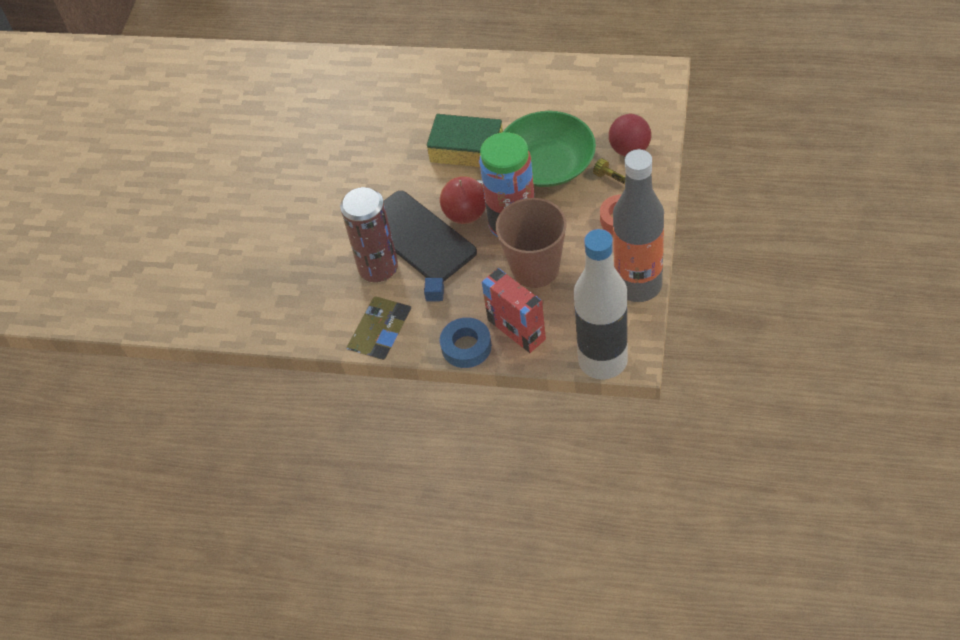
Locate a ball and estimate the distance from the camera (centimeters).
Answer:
(629, 134), 175.9 centimeters

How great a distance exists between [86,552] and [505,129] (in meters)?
1.32

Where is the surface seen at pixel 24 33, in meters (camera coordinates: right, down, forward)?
(-0.706, -0.444, 2.069)

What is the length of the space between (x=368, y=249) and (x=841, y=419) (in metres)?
1.29

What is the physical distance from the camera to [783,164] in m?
2.98

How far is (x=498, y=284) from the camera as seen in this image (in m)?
1.60

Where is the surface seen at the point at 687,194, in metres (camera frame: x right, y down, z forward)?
(0.459, -0.278, 2.954)

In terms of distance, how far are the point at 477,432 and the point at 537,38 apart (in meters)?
1.12

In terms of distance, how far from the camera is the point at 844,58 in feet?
10.32

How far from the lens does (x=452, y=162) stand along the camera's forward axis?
182.1 centimetres

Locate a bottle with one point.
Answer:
(601, 310)

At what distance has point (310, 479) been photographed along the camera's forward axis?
262.9 cm

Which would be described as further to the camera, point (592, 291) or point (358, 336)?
point (358, 336)

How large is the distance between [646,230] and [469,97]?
45.6 centimetres

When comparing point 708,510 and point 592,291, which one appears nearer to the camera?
point 592,291

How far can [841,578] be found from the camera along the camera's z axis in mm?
2406

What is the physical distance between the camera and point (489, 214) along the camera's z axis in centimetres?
171.3

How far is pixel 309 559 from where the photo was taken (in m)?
2.53

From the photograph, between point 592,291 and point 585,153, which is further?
point 585,153
